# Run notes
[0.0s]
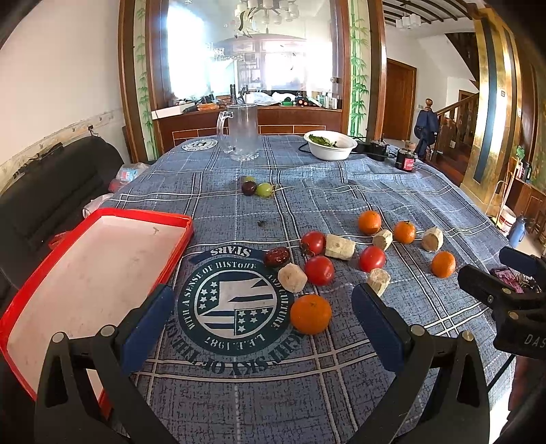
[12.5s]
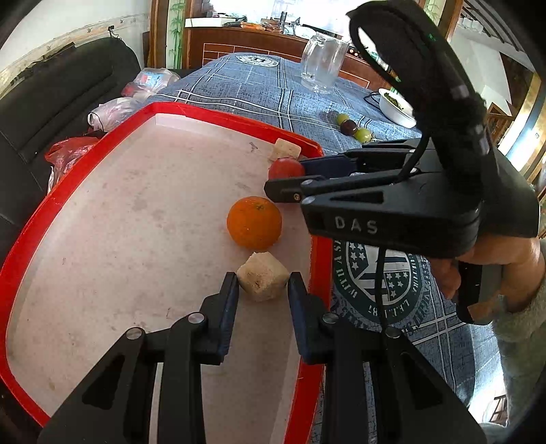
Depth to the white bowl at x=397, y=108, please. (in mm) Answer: 370 mm
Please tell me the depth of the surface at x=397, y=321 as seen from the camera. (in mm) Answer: 136 mm
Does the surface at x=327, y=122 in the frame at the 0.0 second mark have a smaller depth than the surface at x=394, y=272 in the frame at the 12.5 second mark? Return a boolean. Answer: false
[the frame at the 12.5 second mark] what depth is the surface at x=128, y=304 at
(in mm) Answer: 99 mm
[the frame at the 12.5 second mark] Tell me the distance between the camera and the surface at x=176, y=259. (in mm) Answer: 126 mm
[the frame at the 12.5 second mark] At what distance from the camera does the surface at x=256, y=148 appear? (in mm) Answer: 214 mm
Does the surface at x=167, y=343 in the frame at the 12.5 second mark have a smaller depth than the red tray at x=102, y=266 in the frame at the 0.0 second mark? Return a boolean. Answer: true
